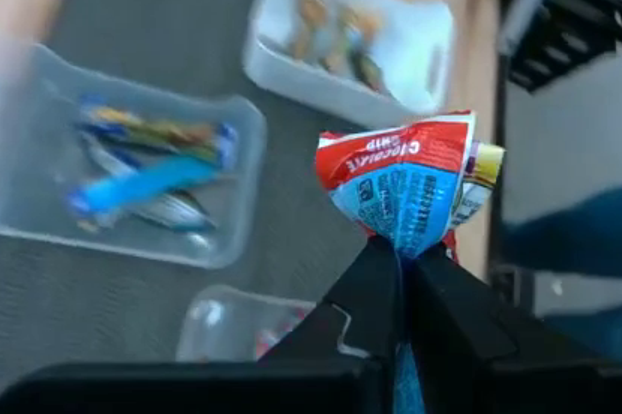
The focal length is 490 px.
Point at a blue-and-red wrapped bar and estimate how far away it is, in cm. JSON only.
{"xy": [414, 185], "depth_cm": 9.6}
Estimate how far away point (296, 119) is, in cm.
50.1
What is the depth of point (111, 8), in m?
0.453
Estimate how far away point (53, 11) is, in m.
0.432
